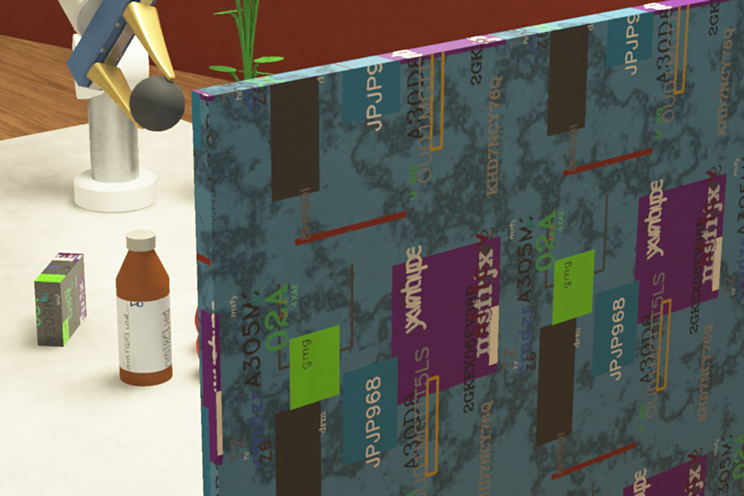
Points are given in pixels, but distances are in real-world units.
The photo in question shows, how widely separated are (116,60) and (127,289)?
0.893ft

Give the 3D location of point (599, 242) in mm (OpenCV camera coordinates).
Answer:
(184, -5, 1518)

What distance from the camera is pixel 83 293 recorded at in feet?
6.72

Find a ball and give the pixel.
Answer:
(156,104)

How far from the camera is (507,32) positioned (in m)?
1.41

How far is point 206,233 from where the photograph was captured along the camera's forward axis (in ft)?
4.16

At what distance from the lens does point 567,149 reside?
1.47 meters

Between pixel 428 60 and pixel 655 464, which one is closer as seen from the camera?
pixel 428 60

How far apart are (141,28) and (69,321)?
1.066 ft

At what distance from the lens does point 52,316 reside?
197.2cm

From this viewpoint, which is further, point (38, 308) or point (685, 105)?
point (38, 308)

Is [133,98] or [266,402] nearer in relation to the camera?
[266,402]

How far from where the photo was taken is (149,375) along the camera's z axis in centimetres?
188.2

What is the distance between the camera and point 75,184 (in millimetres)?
2425

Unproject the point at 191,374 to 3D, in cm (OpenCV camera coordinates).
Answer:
(-18.4, 12.9, 191.4)

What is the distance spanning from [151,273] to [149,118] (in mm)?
158

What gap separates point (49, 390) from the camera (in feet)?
6.15

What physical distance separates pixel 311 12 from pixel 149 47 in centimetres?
374.1
